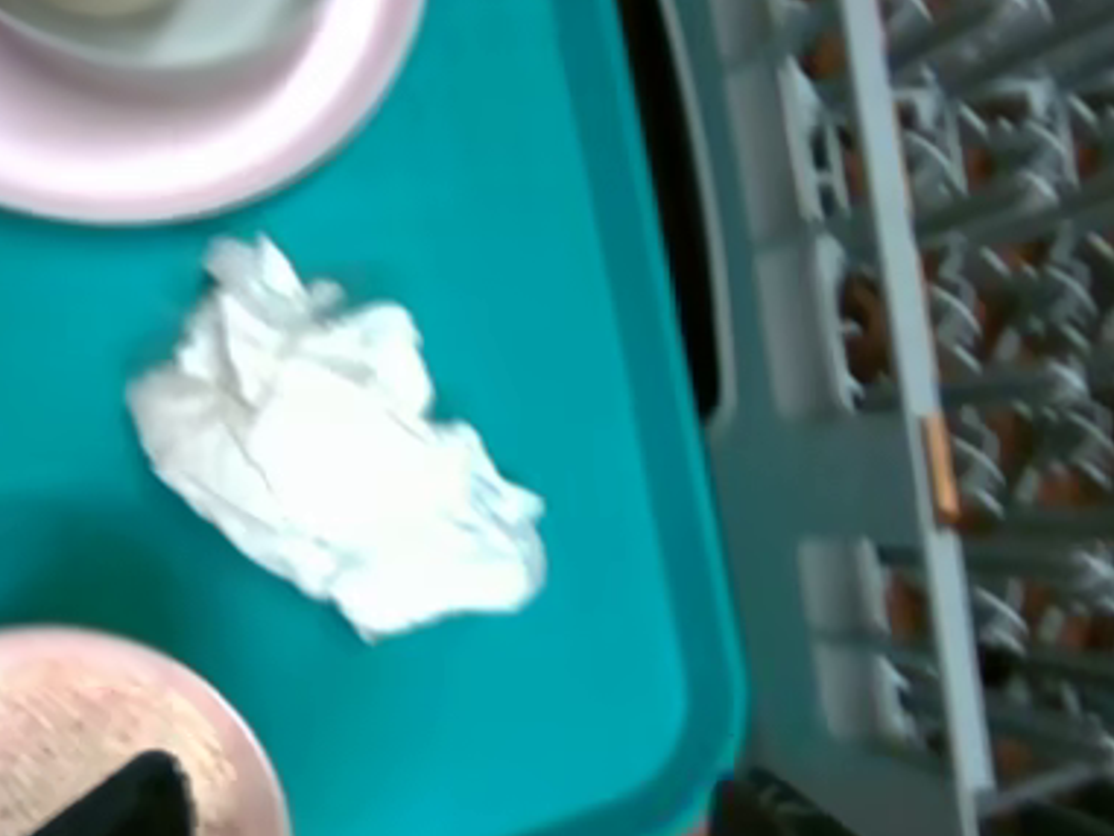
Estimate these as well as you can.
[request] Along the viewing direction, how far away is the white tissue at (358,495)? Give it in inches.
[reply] about 10 inches
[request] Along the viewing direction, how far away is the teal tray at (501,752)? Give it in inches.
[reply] about 12 inches
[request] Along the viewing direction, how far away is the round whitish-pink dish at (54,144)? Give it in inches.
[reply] about 10 inches
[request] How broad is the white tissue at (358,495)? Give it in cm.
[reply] about 7 centimetres
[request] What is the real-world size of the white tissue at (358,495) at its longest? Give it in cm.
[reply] about 12 centimetres
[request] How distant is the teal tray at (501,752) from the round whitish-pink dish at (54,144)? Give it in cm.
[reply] about 23 centimetres
